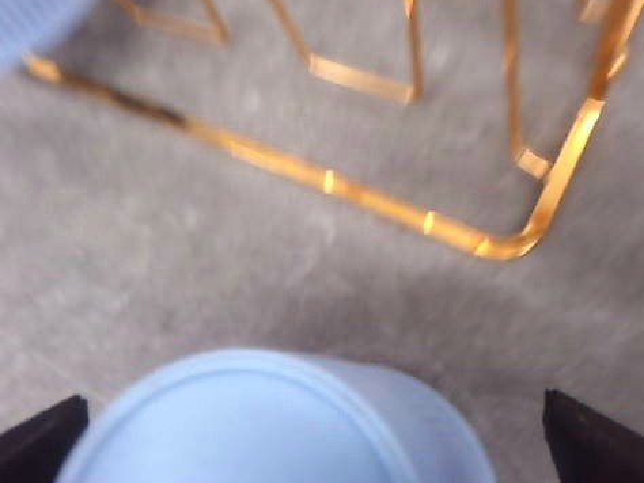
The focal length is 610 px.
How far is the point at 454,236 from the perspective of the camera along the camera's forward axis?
0.202 meters

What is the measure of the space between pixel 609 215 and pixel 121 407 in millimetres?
162

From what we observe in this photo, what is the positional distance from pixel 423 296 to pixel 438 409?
1.42 inches

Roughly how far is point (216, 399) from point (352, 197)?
0.133 meters

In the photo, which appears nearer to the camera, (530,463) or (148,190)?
(530,463)

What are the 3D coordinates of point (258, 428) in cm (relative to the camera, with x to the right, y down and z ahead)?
(-0.9, 2.7, 8.7)

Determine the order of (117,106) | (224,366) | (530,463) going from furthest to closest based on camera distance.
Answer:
(117,106) > (530,463) > (224,366)

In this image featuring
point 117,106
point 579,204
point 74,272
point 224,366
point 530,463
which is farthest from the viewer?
point 117,106

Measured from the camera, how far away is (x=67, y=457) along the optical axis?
10.1cm

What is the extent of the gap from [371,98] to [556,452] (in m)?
0.151

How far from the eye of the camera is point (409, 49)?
230 millimetres

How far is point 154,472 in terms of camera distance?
0.087 metres

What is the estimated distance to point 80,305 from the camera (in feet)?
0.734

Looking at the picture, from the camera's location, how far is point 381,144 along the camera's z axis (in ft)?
0.722

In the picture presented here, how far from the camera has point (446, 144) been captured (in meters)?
0.215

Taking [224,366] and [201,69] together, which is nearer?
[224,366]

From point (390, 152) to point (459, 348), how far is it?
0.073 meters

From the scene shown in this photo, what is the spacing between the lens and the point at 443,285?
0.650 ft

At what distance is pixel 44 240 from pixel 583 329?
0.194 meters

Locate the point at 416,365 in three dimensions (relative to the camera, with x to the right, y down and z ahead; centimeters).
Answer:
(3.0, 3.9, 19.1)

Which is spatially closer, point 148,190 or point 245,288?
point 245,288

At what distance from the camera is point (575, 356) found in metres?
0.183

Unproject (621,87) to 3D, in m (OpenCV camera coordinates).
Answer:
(0.100, -0.051, 0.209)
